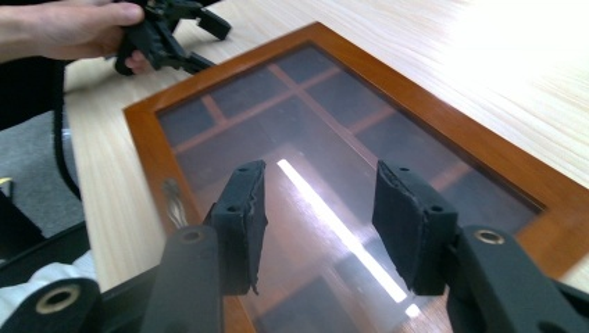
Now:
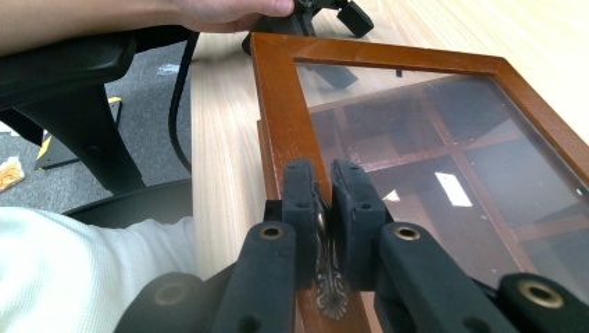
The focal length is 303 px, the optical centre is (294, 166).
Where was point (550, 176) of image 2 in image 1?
[374, 92]
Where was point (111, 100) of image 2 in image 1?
[0, 182]
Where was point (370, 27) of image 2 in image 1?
[228, 28]
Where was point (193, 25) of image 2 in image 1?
[53, 52]
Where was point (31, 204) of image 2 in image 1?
out of view
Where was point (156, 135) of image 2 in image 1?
[63, 204]
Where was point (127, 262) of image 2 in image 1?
hidden
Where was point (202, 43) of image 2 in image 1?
[74, 77]
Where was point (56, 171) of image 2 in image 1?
out of view
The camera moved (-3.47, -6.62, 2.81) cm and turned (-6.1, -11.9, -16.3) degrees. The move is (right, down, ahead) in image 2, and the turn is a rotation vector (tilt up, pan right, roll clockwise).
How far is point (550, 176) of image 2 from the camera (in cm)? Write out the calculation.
Same point in image 1: (374, 92)
Lens distortion: small
With the camera's turn undone = (374, 92) rotated by (6.1, 11.9, 16.3) degrees = (475, 87)
Disparity in y = 87 - 176 = -89 px
Pixels from centre = 87 - 166 = -79 px
Depth = (focal length * move down - pixels from centre * move ahead) / disparity = (303 * (-6.62) - (-79) * 2.81) / (-89) = (-2005.86 - (-221.99)) / (-89) = -1783.87 / (-89) = 20.0 cm
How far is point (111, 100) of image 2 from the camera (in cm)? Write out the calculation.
Same point in image 1: (0, 182)
Lens distortion: small
With the camera's turn undone = (0, 182) rotated by (6.1, 11.9, 16.3) degrees = (110, 87)
Disparity in y = 87 - 100 = -13 px
Pixels from centre = 87 - 166 = -79 px
Depth = (focal length * move down - pixels from centre * move ahead) / disparity = (303 * (-6.62) - (-79) * 2.81) / (-13) = (-2005.86 - (-221.99)) / (-13) = -1783.87 / (-13) = 137.2 cm
